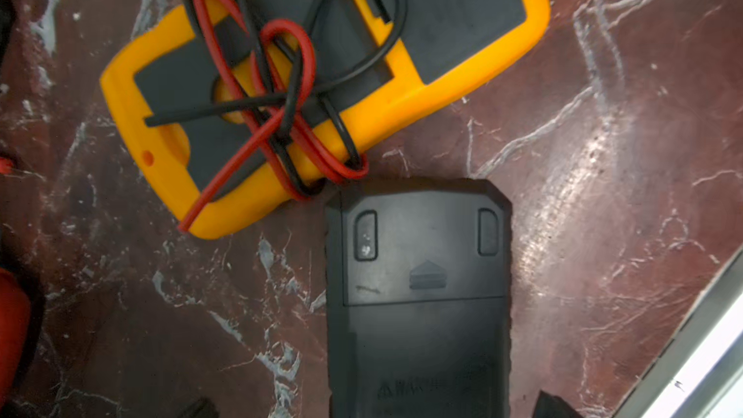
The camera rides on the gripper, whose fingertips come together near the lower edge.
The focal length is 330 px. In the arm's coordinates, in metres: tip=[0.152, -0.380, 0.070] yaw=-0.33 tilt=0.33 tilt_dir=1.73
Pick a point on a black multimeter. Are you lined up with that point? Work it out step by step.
Black multimeter: at (416, 339)
Where the gripper would land: (383, 381)
Error right in the picture ≈ 0.011 m
Error up in the picture ≈ 0.012 m
Picture right, in the arm's axes = (cos(yaw), sin(yaw)) = (cos(-0.33), sin(-0.33)) = (0.946, -0.324)
Picture up, in the arm's axes = (-sin(yaw), cos(yaw)) = (0.324, 0.946)
Move = error right * picture right + error up * picture up = 0.011 * (0.946, -0.324) + 0.012 * (0.324, 0.946) = (0.014, 0.008) m
Goal = tip + move = (0.152, -0.380) + (0.014, 0.008) = (0.166, -0.372) m
Distance to move = sqrt(0.014^2 + 0.008^2) = 0.016 m
Lined up (within 0.02 m)? 0.016 < 0.02, so yes
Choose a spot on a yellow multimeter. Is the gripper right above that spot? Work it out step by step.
Yellow multimeter: at (352, 43)
Where the gripper would land: (383, 381)
Error right in the picture ≈ -0.010 m
Error up in the picture ≈ 0.099 m
Picture right, in the arm's axes = (cos(yaw), sin(yaw)) = (cos(-0.33), sin(-0.33)) = (0.946, -0.324)
Picture up, in the arm's axes = (-sin(yaw), cos(yaw)) = (0.324, 0.946)
Move = error right * picture right + error up * picture up = -0.010 * (0.946, -0.324) + 0.099 * (0.324, 0.946) = (0.023, 0.097) m
Goal = tip + move = (0.152, -0.380) + (0.023, 0.097) = (0.175, -0.283) m
Distance to move = sqrt(0.023^2 + 0.097^2) = 0.100 m
Lined up (within 0.02 m)? 0.100 >= 0.02, so no
